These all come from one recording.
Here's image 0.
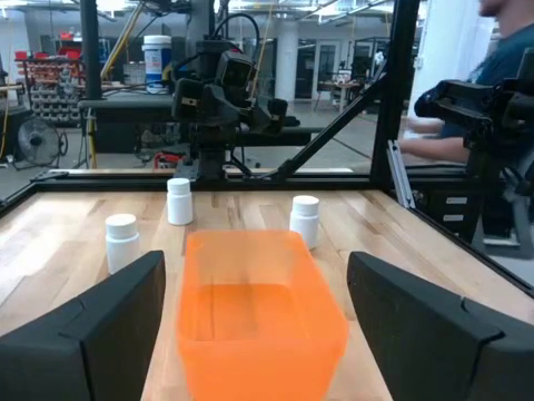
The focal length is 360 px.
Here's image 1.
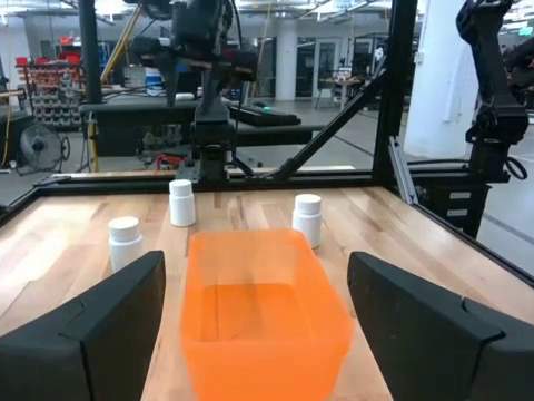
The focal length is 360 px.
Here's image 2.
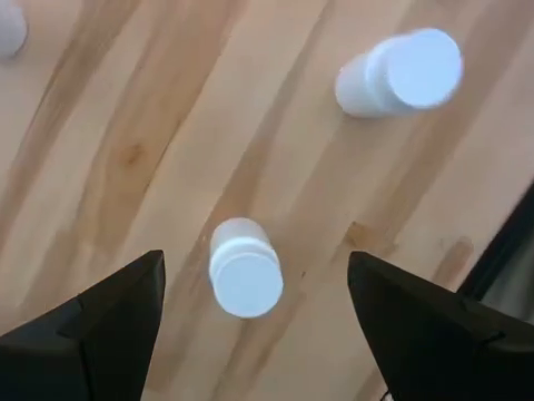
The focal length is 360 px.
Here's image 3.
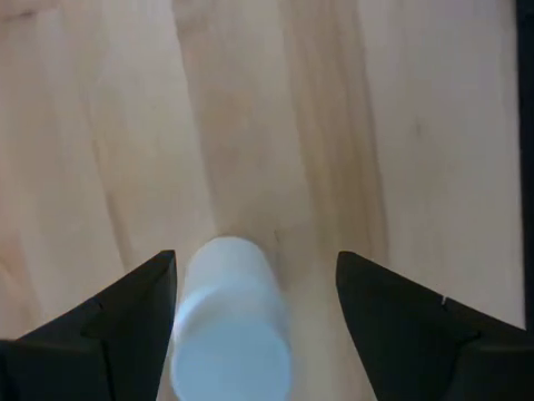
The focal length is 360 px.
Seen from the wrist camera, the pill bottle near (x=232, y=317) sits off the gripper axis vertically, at 2.2 centimeters down.
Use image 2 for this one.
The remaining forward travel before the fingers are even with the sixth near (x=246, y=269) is 7.8 centimeters.
